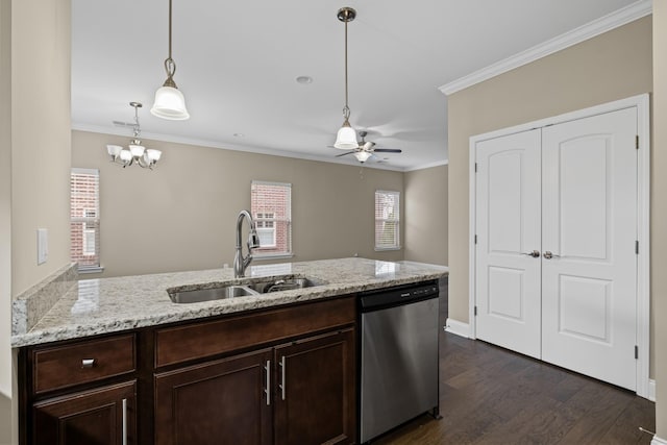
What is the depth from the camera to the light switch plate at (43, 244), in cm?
127.2
